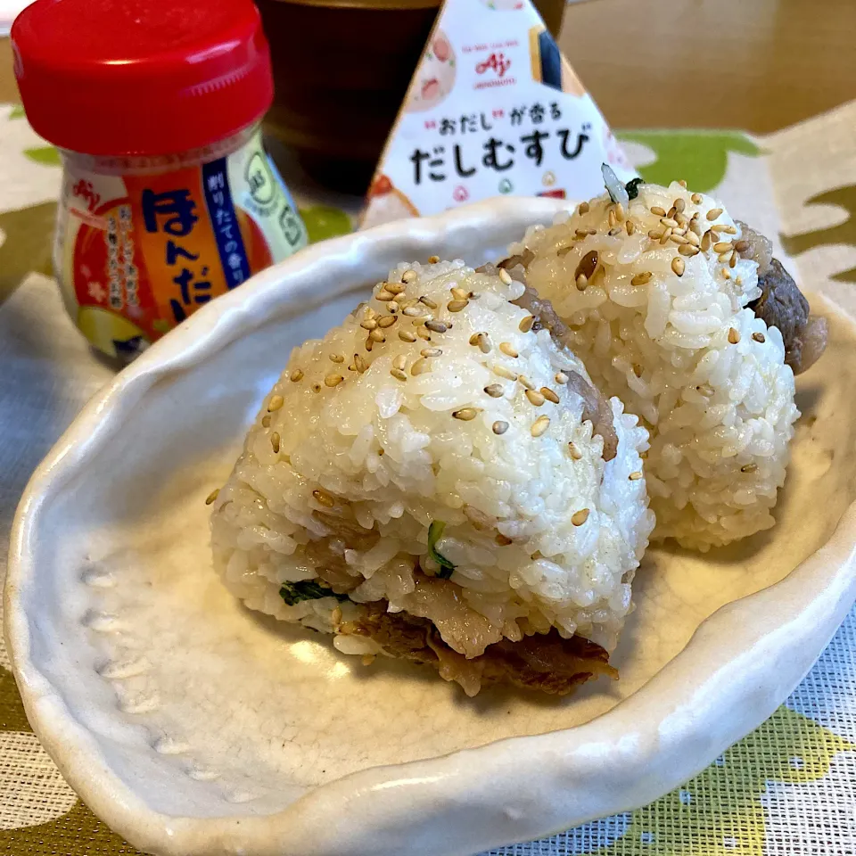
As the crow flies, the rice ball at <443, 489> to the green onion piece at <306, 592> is 4 cm.
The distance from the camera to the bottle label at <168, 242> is 31 cm.
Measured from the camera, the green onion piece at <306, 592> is 24 cm away.
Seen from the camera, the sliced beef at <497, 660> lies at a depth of 24 cm.
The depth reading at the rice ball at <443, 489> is 22 cm.
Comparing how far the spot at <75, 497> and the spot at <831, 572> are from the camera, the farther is the spot at <75, 497>.
